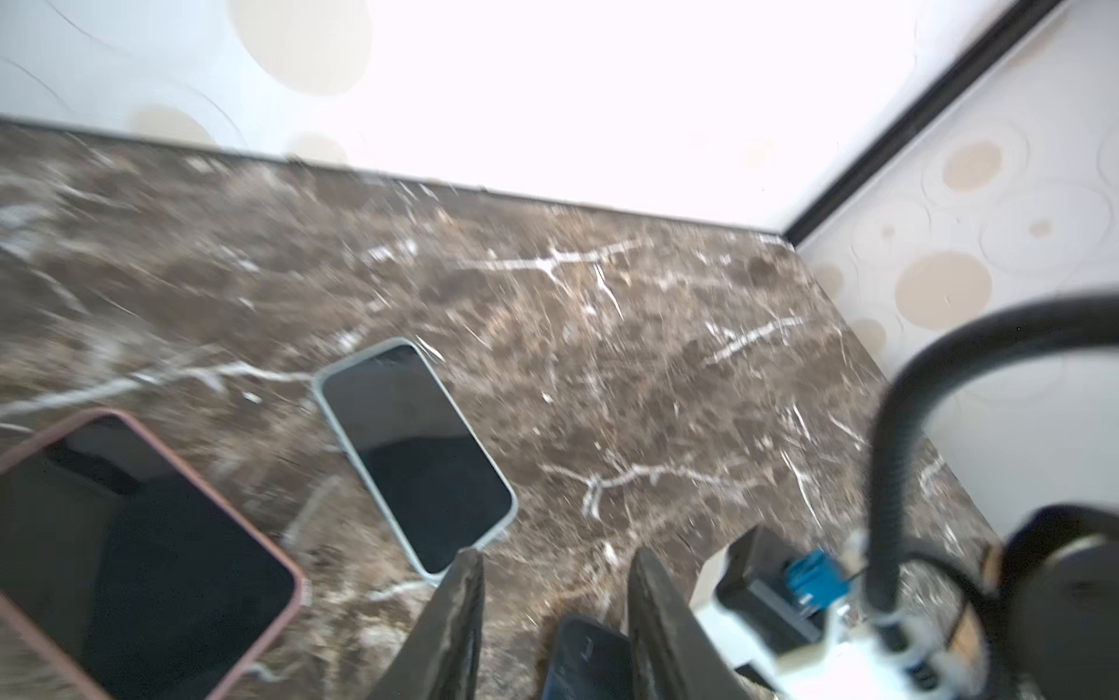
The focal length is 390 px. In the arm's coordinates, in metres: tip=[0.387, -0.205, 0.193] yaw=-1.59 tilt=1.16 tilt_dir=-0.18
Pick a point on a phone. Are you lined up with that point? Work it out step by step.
Phone: pixel (440, 489)
Where the gripper would land, going straight down: (443, 637)
Offset right in the picture ≈ -0.015 m
Offset up in the picture ≈ 0.075 m
Picture right, in the arm's axes = (cos(yaw), sin(yaw)) = (cos(-1.59), sin(-1.59)) = (-0.019, -1.000)
Picture up, in the arm's axes = (-sin(yaw), cos(yaw)) = (1.000, -0.019)
Move = offset right * picture right + offset up * picture up = -0.015 * (-0.019, -1.000) + 0.075 * (1.000, -0.019) = (0.075, 0.014) m
Goal = tip + move = (0.387, -0.205) + (0.075, 0.014) = (0.462, -0.191) m
Distance to move = sqrt(0.075^2 + 0.014^2) = 0.076 m
Lined up (within 0.02 m)? 0.076 >= 0.02, so no
